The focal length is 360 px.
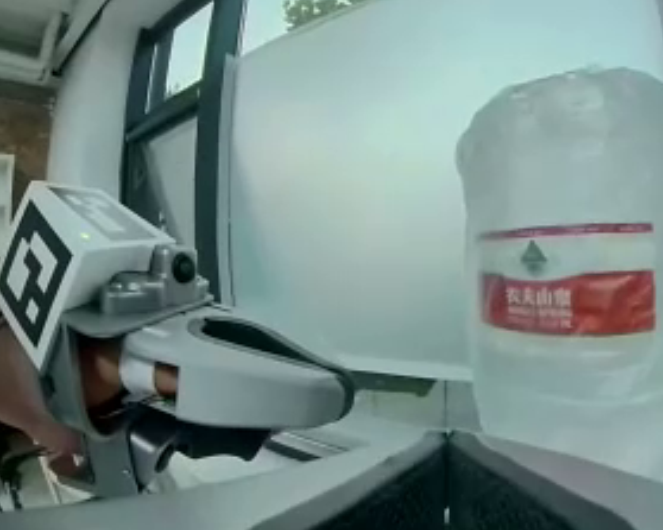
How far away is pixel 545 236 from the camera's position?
27.5 cm

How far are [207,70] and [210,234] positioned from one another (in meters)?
0.721

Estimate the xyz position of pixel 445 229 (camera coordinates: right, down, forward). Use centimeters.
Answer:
(31.0, -9.9, 95.2)

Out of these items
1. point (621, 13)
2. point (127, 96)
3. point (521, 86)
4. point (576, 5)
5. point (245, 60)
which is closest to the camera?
point (521, 86)

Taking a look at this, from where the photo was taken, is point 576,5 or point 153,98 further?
point 153,98

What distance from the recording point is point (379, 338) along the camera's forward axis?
44.38 inches

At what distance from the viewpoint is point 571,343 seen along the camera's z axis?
0.860 ft

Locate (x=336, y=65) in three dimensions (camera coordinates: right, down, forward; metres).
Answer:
(-0.013, -0.694, 1.182)

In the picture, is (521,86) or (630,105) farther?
(521,86)

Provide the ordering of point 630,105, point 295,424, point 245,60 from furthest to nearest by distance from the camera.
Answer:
1. point 245,60
2. point 630,105
3. point 295,424

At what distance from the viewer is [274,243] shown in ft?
4.618

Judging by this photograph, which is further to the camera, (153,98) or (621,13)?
(153,98)

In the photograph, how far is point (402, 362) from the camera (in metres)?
1.078

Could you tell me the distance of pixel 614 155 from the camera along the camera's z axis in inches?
9.18

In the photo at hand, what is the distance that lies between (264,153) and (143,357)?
4.457 ft

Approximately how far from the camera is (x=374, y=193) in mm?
1099

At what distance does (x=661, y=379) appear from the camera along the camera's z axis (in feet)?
0.717

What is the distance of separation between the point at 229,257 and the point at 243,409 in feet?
4.904

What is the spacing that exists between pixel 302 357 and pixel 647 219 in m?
0.294

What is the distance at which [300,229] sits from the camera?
1311mm

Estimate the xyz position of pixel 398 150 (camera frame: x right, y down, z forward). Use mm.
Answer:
(188, -342, 1034)

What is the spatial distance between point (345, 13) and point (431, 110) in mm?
559

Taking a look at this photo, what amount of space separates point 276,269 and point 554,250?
120.7 cm
